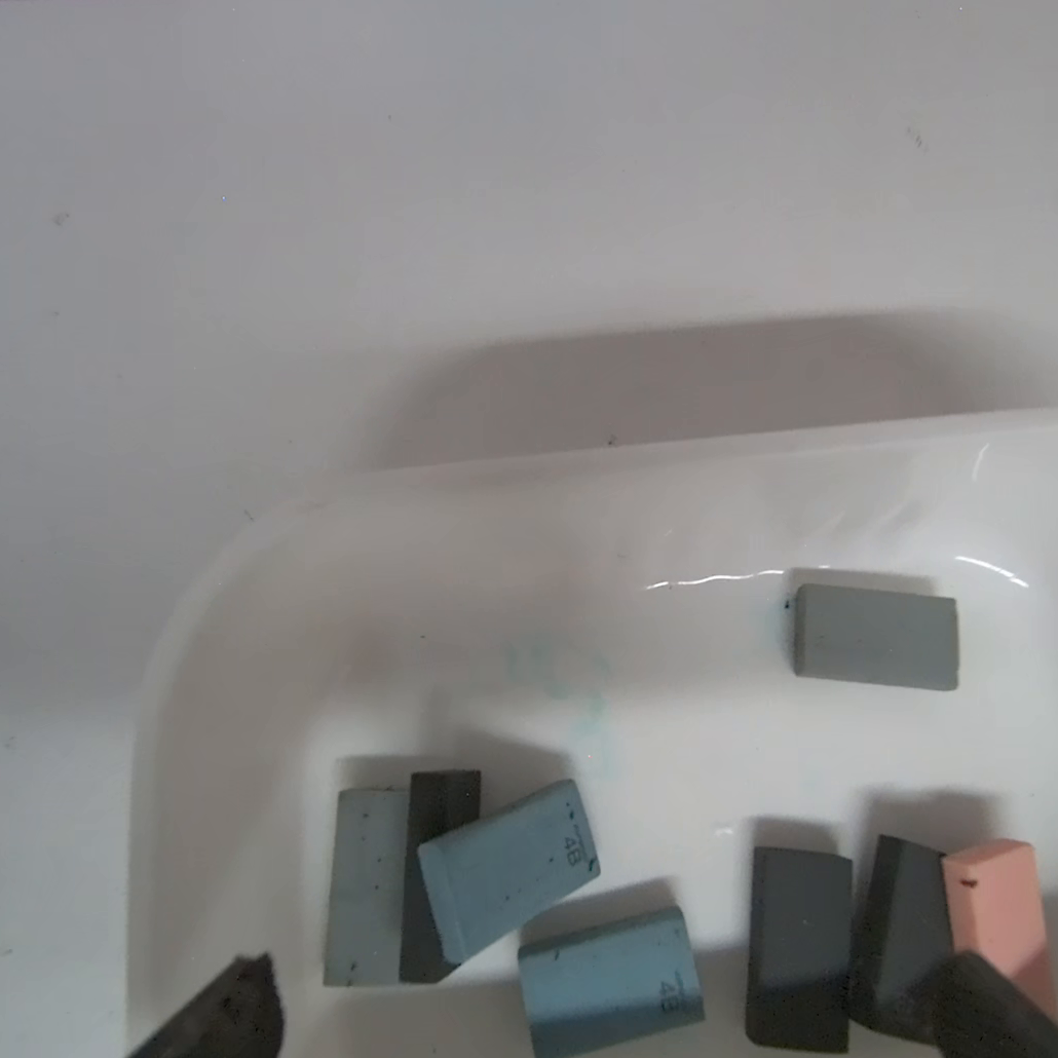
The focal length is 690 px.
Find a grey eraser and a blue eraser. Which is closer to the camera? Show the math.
Grey eraser: at (864, 636), depth ≈ 19.5 cm
Blue eraser: at (611, 986), depth ≈ 17.4 cm
Compare the depths: 17.4 < 19.5
Answer: blue eraser
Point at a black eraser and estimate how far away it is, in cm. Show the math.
Pixel: (802, 883)
Edges: (750, 947), (850, 952)
Apparent size = √((850 − 750)² + (952 − 947)²) = 100 px
Real size ≈ 2.6 cm
Distance = focal length × real size ÷ apparent size = 690 × 2.6 ÷ 100 = 17.9 cm
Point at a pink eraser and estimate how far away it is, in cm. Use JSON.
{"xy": [994, 871], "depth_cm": 17.6}
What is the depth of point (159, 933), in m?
0.128
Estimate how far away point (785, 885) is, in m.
0.182
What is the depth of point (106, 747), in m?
0.192
